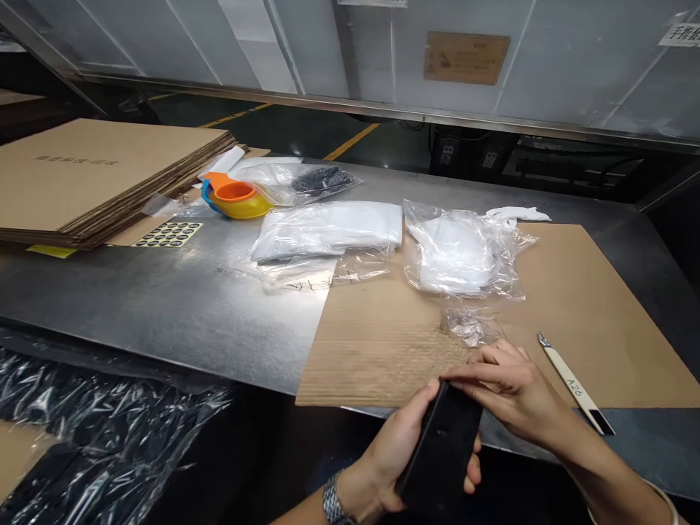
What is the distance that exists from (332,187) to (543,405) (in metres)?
0.61

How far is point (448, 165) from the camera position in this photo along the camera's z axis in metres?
0.78

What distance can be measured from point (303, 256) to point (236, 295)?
0.450ft

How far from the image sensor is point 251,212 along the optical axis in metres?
0.58

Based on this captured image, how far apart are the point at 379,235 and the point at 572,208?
1.684ft

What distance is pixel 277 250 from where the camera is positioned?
0.48 m

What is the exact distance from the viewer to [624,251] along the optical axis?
363 millimetres

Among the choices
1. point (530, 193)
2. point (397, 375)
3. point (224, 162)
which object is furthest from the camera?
point (224, 162)

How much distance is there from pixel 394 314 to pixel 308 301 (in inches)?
5.89

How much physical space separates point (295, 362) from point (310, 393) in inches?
2.19

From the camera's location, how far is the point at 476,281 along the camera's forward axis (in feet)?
1.18

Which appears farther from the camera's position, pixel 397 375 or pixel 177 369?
pixel 177 369

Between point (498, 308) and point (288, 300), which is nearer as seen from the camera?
point (498, 308)

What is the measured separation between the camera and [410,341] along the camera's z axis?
333mm

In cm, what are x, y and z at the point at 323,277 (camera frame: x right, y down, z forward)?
(-4.2, 3.7, 43.5)

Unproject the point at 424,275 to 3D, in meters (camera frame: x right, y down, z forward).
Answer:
(0.129, 0.031, 0.381)

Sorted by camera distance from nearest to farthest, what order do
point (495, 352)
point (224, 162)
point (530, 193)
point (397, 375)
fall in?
point (495, 352), point (397, 375), point (530, 193), point (224, 162)

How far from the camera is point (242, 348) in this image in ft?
1.27

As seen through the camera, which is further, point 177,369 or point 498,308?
point 177,369

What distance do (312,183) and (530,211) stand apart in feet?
1.70

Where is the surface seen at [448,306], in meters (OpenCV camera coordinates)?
(0.148, 0.088, 0.323)

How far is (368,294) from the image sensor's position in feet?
1.30

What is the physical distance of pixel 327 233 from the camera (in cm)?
45.7
